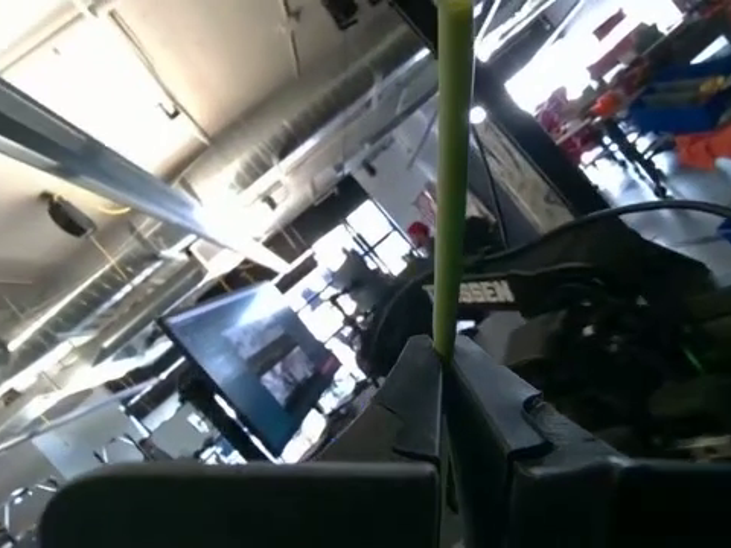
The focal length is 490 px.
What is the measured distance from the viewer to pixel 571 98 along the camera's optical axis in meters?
3.794

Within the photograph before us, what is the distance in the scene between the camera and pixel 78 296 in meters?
4.043

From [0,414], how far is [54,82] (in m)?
3.167

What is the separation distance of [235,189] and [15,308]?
6.170 ft

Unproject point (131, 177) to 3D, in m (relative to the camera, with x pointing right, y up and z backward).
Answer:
(-1.142, 0.474, -2.502)

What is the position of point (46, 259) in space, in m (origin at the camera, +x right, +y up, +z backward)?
(-2.368, 0.107, -3.828)

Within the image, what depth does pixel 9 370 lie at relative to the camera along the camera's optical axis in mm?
4106

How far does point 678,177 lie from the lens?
11.052 ft

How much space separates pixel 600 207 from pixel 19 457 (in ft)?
16.665

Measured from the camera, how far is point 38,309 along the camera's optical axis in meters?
3.941

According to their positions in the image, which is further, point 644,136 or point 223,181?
point 223,181

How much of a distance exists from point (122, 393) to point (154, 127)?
254.3cm

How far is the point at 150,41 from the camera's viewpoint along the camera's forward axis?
2.772 meters

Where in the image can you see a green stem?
(446, 168)

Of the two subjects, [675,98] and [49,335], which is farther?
[49,335]

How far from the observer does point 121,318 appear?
457.5cm

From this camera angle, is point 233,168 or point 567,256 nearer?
point 567,256

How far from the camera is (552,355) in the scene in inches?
10.91
